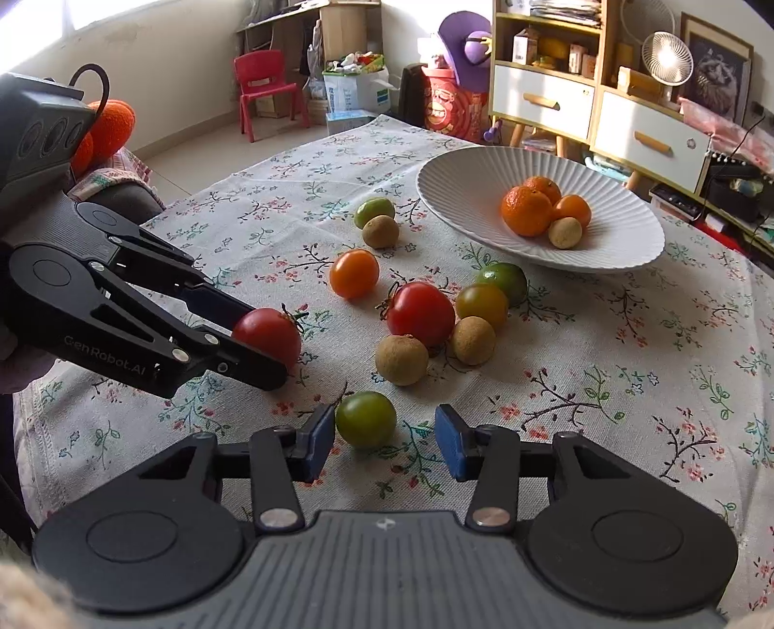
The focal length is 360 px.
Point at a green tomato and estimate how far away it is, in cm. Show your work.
Location: (366, 418)
Opposite edges: (365, 391), (365, 448)
Size in the image = 448 − 391 = 57 px
Actual size ≈ 2.5 cm
Distance from the camera = focal length × actual size / size in the image = 360 × 2.5 / 57 = 15.8 cm
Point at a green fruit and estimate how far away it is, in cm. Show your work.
Location: (380, 206)
Opposite edges: (354, 218), (393, 204)
Size in the image = √((393 − 354)² + (218 − 204)²) = 41 px
Actual size ≈ 3.4 cm
Distance from the camera = focal length × actual size / size in the image = 360 × 3.4 / 41 = 29.9 cm
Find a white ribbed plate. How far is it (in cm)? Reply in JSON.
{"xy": [463, 184], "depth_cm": 29.1}
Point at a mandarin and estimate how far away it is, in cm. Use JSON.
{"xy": [525, 208], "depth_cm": 24.7}
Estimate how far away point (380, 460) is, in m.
0.155
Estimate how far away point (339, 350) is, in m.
0.206
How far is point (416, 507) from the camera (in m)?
0.139
